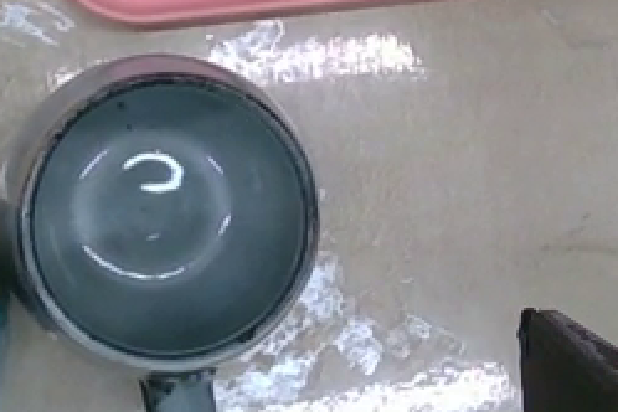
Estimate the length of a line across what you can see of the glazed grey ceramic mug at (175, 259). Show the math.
True span ≈ 7.7 cm
Edge pixels: (70, 337), (308, 162)
Span in the image = √((308 − 70)² + (337 − 162)²) = 295 px
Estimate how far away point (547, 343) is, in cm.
13.2
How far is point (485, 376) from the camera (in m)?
0.368
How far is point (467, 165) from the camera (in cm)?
36.6
